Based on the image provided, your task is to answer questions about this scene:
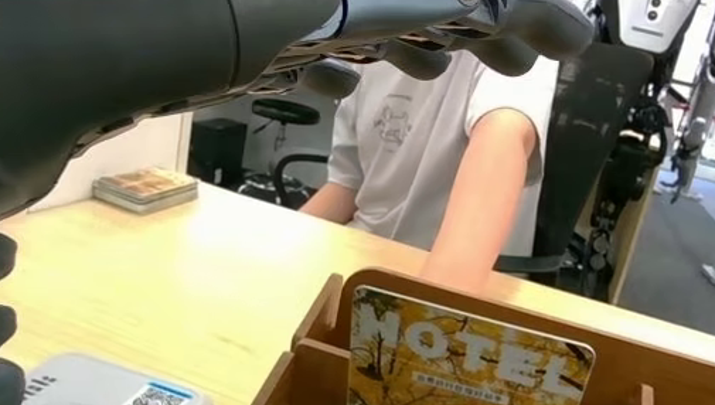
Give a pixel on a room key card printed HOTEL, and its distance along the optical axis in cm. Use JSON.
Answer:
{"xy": [465, 385], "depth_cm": 13.8}

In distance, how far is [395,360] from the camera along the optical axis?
142 millimetres

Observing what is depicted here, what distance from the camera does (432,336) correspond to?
0.135 meters

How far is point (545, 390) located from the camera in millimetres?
132

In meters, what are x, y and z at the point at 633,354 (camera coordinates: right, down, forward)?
(0.082, 0.045, 0.173)

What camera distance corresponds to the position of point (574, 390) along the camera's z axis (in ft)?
0.426

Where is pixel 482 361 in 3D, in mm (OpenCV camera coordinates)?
(28, 35, 134)

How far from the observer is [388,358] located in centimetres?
14.2

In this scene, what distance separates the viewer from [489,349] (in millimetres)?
131

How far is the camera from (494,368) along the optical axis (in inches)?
5.26

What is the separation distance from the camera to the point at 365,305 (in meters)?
0.137
